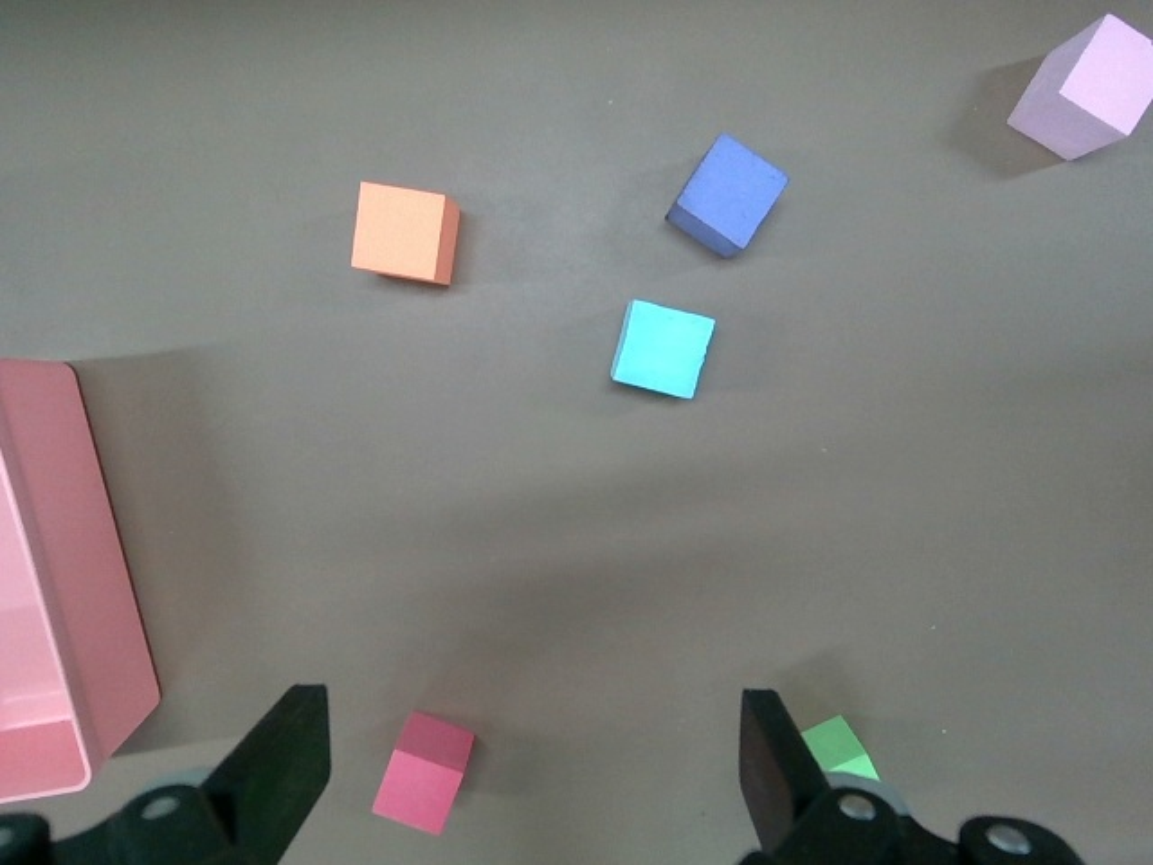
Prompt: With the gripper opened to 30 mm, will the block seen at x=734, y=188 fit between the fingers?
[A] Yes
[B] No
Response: B

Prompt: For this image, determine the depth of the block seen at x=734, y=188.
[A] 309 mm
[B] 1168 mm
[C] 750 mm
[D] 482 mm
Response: D

